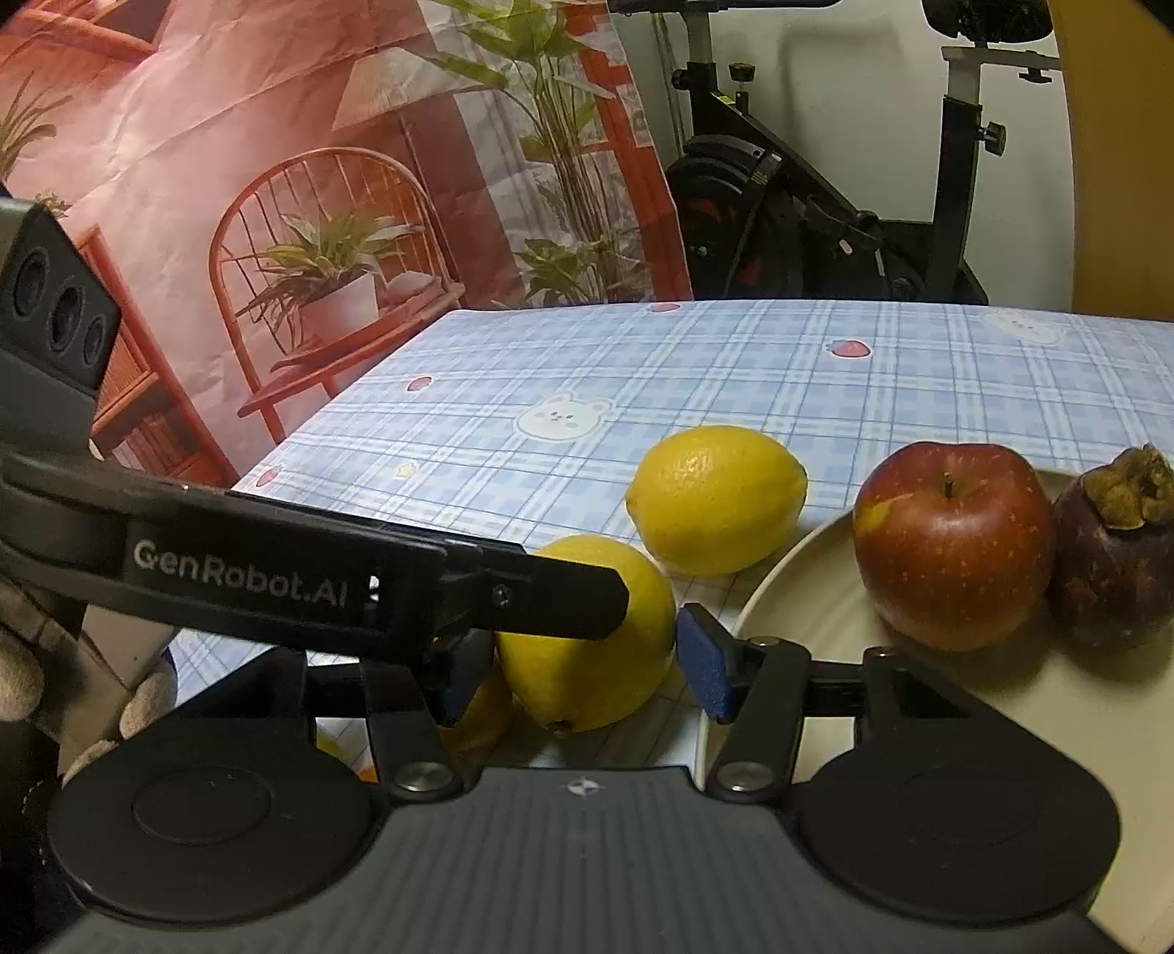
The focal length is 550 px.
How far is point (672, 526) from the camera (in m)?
0.176
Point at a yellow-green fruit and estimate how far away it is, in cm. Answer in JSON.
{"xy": [715, 498], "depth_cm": 17.1}
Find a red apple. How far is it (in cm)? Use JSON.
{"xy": [952, 525], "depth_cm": 11.2}
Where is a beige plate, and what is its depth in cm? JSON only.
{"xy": [808, 594], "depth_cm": 15.9}
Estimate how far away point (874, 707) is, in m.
0.068
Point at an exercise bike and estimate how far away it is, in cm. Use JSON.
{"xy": [768, 227], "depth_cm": 99.8}
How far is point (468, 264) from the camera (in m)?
0.918
